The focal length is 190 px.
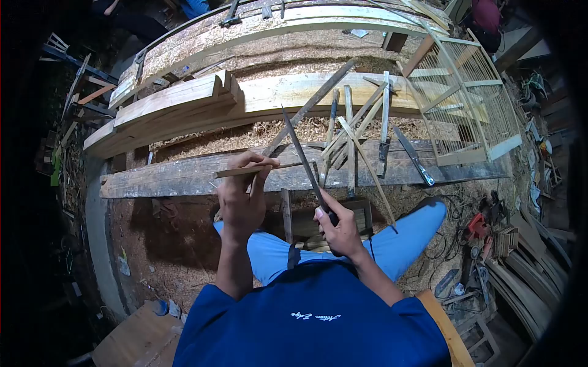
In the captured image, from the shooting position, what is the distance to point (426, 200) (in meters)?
0.537

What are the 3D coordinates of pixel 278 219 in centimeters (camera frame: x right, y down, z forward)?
(-6.5, 12.8, 72.7)

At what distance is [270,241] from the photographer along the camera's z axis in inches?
22.84

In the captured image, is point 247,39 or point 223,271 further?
point 247,39

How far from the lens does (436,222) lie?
0.468m

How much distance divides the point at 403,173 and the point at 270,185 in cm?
36.3

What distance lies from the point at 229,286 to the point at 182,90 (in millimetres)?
509

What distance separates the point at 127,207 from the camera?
130.0 centimetres

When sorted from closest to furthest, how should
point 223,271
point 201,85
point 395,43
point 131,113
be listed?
point 223,271
point 201,85
point 131,113
point 395,43

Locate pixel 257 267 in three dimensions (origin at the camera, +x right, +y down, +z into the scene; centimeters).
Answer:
(-11.9, 26.0, 55.3)

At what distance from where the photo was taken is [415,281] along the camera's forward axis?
0.850 metres

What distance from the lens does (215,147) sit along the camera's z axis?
920 millimetres

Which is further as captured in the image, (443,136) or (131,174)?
(443,136)

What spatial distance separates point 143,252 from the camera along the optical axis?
1241mm

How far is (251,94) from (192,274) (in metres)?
1.244

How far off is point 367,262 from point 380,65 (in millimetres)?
1043

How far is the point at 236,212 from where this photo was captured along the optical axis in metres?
0.246

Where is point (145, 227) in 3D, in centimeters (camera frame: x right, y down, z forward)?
(-128.6, 35.8, 121.1)

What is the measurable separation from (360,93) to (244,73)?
60.9 cm

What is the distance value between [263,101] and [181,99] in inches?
9.31

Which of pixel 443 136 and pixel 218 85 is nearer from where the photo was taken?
pixel 218 85

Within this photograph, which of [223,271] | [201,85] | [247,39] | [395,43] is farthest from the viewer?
[395,43]

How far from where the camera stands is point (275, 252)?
0.552 m
